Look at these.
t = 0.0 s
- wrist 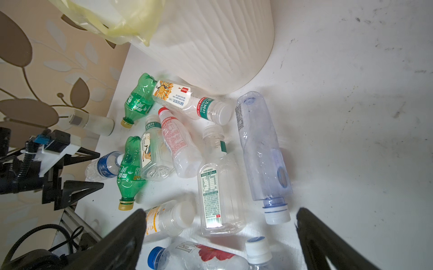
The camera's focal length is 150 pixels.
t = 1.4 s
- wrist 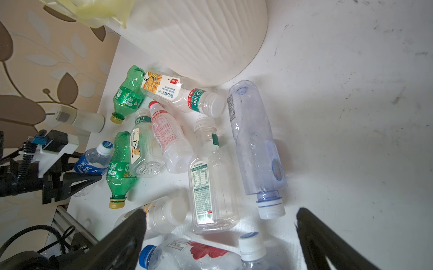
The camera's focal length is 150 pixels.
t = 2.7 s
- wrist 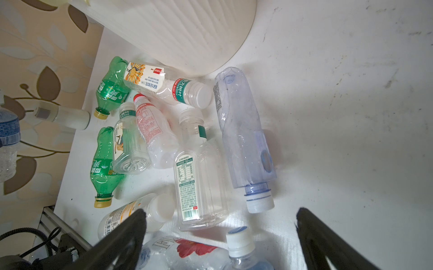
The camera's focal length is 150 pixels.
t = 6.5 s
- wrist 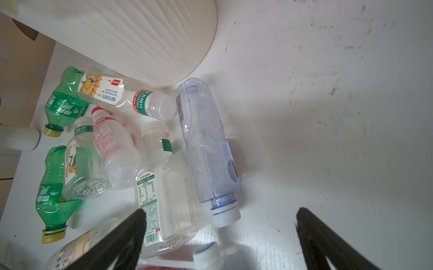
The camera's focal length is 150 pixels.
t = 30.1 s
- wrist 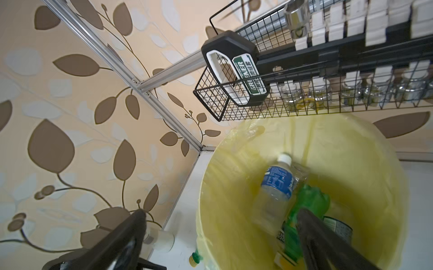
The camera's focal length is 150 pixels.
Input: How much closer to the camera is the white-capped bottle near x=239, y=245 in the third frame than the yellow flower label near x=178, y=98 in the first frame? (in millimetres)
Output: 145mm
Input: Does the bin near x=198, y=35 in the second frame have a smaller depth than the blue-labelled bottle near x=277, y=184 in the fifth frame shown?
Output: yep
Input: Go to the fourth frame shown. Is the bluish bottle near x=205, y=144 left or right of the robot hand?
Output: left
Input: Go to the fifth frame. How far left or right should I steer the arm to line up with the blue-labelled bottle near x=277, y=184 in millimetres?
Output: right 126mm
